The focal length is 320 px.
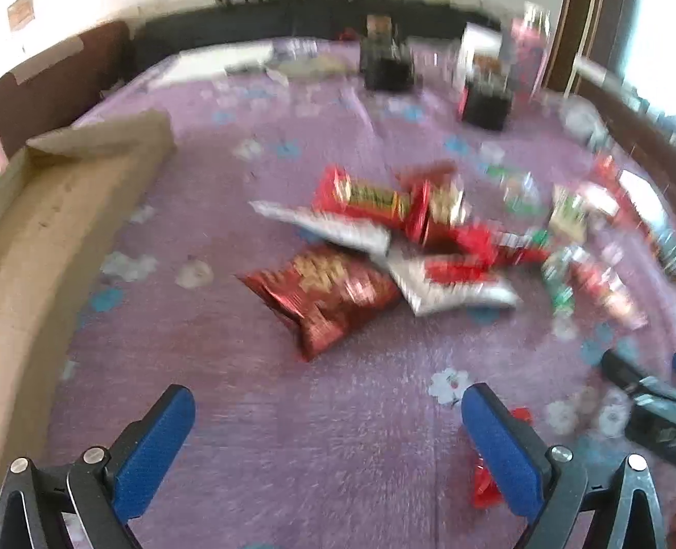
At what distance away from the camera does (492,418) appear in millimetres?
81

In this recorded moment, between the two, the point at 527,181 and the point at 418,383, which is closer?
the point at 418,383

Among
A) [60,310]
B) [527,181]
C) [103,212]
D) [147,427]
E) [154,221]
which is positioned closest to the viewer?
[147,427]

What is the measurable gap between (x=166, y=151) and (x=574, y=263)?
321 mm

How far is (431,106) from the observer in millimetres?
323

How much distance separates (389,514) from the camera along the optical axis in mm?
94

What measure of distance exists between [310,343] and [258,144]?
0.19 meters

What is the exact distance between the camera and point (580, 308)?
0.16m

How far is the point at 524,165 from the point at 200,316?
30.4cm

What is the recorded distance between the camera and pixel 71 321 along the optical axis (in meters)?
0.12

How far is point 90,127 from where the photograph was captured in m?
0.20

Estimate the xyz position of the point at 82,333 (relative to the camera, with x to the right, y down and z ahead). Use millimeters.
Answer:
(-138, 30, 128)

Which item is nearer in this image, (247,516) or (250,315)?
(247,516)

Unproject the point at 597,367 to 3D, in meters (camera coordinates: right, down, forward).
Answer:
(0.156, 0.052, 0.136)

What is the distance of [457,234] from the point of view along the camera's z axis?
0.552 feet

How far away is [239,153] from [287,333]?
161 millimetres

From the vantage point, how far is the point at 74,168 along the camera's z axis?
0.22 metres

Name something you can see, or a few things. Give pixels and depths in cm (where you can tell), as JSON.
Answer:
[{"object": "small red candy", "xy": [487, 476]}, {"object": "long cardboard box", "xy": [24, 266]}, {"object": "dark red bag", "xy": [325, 296], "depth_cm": 13.1}]
